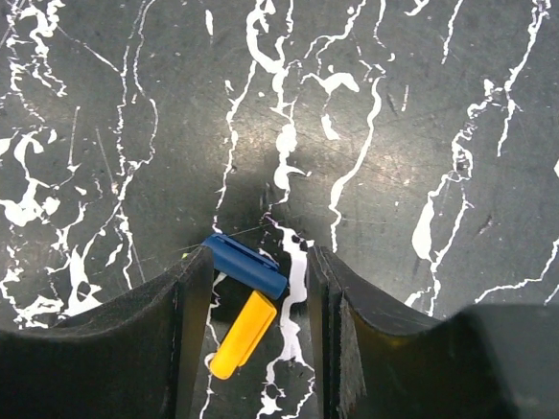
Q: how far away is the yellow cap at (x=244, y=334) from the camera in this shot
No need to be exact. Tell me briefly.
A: The yellow cap at (x=244, y=334) sits about 0.17 m away.
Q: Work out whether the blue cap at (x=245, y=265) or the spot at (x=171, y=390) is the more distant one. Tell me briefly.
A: The blue cap at (x=245, y=265) sits farther back.
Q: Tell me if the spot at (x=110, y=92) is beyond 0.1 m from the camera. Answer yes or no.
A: Yes.
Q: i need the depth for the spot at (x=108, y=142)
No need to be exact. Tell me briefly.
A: Close to 0.17 m.
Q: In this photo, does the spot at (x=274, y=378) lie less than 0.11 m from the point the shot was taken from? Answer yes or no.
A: No.
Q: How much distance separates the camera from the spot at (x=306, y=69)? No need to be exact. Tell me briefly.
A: It's about 0.16 m away.
